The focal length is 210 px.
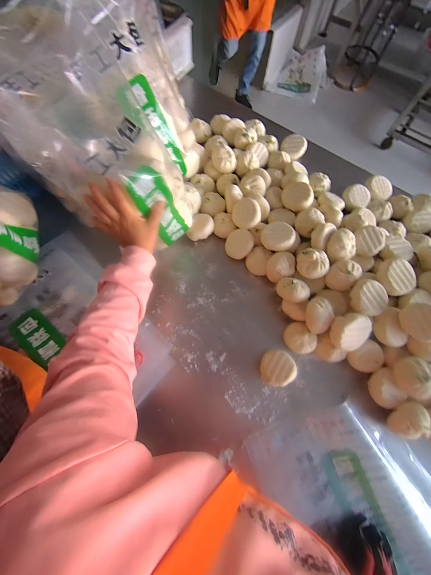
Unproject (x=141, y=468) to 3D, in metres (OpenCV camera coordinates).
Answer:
(-0.065, 0.157, 0.181)

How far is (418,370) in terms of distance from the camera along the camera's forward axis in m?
0.422

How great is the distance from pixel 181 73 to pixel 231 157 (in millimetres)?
504

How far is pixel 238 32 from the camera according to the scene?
1.447 m

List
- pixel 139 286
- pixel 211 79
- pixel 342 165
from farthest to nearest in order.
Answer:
pixel 211 79 > pixel 342 165 > pixel 139 286

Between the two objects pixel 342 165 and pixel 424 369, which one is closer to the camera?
pixel 424 369

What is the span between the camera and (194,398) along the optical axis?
47.1cm

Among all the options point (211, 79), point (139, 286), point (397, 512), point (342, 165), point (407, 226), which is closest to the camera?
point (139, 286)

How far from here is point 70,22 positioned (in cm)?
35.3

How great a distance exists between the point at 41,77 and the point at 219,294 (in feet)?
1.932

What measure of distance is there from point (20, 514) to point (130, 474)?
2.80 inches

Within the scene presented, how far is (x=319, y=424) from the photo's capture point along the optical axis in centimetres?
45.2

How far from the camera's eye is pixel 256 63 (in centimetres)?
162.4

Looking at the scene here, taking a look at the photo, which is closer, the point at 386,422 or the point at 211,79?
the point at 386,422

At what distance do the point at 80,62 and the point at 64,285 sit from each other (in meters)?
0.459

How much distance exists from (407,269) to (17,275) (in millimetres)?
818

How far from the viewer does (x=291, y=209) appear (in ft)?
1.916

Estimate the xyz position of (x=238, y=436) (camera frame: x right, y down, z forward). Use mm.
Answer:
(50, 317, 446)

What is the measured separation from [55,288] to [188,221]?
381 millimetres

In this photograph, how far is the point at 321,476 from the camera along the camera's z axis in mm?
427

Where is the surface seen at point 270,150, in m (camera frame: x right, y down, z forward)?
(0.177, -0.443, 0.677)

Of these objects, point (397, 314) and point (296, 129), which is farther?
point (296, 129)

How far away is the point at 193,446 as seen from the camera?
440 mm
